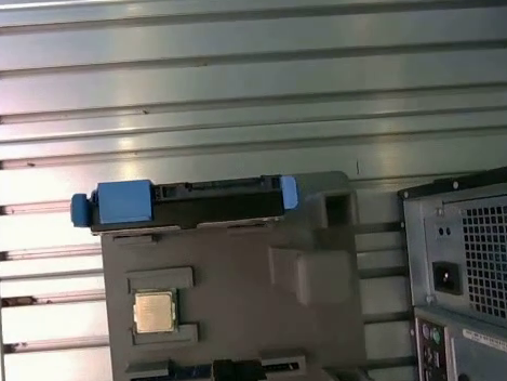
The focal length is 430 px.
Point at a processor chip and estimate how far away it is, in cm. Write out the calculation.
Position in the image: (156, 306)
Edge pixels: (134, 312), (175, 312)
Span in pixels = 175 - 134 = 41 px
True span ≈ 3.4 cm
Distance from the camera = focal length * true span / span in pixels = 430 * 3.4 / 41 = 35.7 cm
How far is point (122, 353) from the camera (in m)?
0.361
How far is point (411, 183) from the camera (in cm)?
38.2
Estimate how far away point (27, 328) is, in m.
0.368
